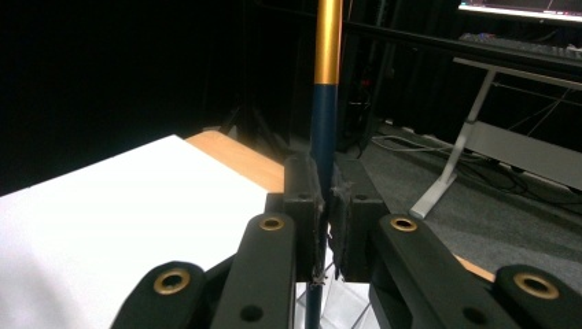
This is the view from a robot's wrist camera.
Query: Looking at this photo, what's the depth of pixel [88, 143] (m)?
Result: 1.023 metres.
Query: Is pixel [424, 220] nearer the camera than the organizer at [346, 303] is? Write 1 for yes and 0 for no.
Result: 0
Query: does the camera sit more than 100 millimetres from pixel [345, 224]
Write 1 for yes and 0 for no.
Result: 0
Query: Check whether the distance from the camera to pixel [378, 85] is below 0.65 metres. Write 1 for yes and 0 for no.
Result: 0
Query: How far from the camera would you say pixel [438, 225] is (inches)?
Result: 54.9 inches.
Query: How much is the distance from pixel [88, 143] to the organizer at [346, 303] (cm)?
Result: 105.2 centimetres.
